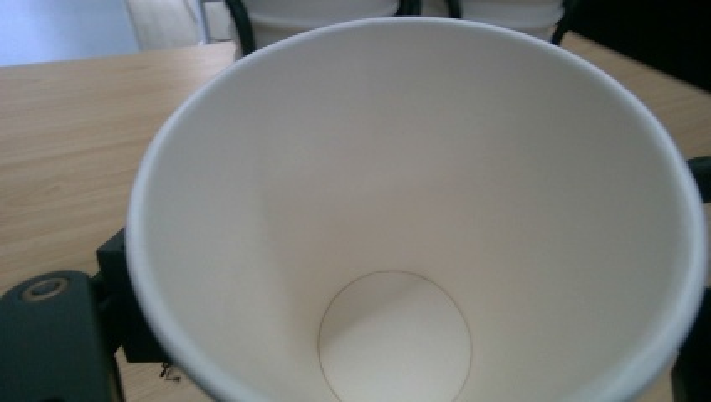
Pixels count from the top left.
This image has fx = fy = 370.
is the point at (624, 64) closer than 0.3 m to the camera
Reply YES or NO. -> NO
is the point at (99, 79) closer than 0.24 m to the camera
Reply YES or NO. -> NO
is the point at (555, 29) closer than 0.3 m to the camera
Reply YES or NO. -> YES
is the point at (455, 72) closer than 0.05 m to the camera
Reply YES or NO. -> NO
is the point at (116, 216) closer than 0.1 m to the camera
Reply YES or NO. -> NO
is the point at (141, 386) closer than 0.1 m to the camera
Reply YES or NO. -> NO
